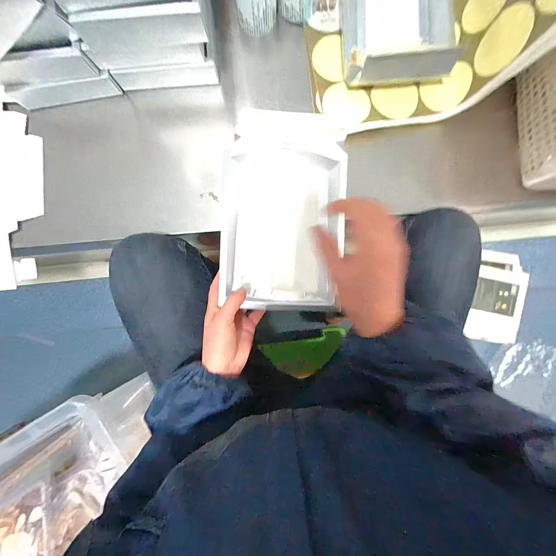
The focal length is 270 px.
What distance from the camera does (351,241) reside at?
0.819 ft

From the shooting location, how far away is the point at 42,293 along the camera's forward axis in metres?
0.906

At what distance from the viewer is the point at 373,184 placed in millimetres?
517

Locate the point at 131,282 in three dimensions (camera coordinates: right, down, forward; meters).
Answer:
(-0.205, 0.006, 0.380)

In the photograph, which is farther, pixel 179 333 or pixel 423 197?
pixel 423 197

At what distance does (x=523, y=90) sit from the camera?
443mm

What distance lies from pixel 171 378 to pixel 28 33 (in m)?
0.466

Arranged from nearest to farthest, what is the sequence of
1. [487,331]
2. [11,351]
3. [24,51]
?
[24,51], [487,331], [11,351]

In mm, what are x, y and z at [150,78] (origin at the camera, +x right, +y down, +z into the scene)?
(-212, -333, 452)

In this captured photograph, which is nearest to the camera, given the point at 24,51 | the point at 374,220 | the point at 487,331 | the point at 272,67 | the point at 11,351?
the point at 374,220

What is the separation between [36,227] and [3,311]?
0.632m

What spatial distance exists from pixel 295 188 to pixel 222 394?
286mm

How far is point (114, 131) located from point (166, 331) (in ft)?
1.342

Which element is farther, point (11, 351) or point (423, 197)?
point (11, 351)

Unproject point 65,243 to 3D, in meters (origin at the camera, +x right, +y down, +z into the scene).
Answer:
(-0.390, -0.063, 0.499)

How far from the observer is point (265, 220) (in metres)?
0.400

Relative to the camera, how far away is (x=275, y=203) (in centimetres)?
39.6

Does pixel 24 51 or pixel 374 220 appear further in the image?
pixel 24 51

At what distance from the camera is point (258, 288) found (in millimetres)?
402

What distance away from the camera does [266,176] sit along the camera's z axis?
384 millimetres

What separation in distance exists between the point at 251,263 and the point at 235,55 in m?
0.401

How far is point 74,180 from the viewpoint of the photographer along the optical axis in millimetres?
499

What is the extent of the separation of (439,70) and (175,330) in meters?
0.541
